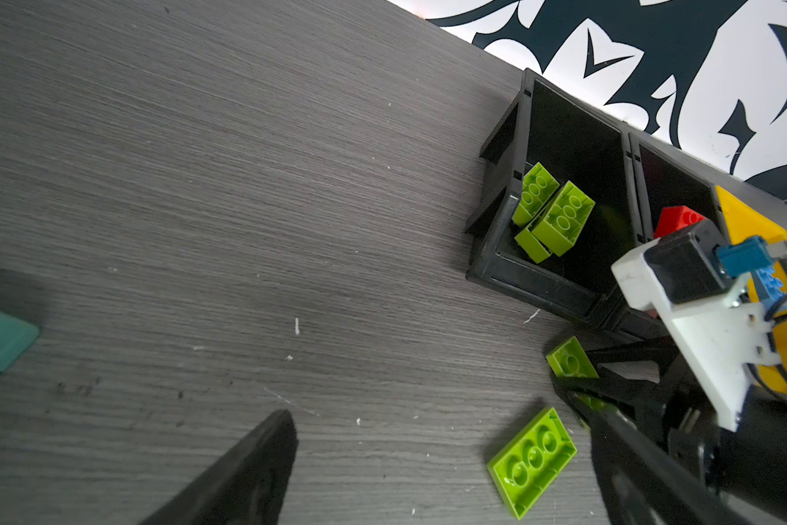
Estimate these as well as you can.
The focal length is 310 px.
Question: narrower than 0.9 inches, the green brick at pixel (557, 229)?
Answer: no

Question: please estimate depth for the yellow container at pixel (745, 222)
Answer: It's about 13.7 inches away.

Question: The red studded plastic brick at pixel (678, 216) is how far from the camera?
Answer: Depth: 10.0 inches.

